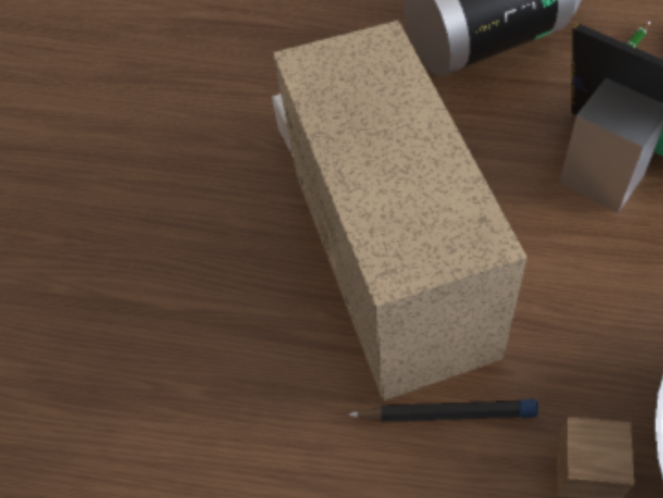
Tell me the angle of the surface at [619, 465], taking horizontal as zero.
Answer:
0°
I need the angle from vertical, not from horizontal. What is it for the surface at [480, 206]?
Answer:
90°
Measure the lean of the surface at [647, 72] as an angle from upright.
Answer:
19°
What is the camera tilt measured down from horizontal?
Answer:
56°
